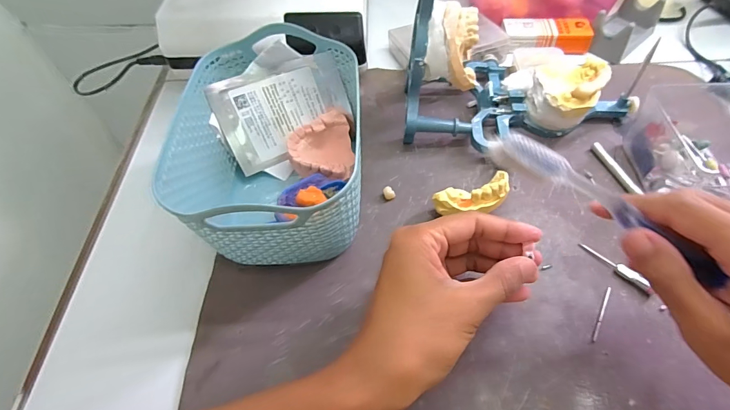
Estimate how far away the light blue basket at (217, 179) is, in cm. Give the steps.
Opposite edges: (265, 25), (265, 266)
Physical span ≈ 18.4 cm
Span in the image = 266 − 25 = 241 px
Focal length ≈ 370 px
Distance = focal length × physical span ÷ span in the image = 370 × 18.4 ÷ 241 = 28.2 cm
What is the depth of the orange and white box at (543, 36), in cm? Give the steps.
Opposite edges: (506, 34), (594, 34)
Physical span ≈ 10.2 cm
Span in the image = 594 − 506 = 88 px
Distance = focal length × physical span ÷ span in the image = 370 × 10.2 ÷ 88 = 42.9 cm
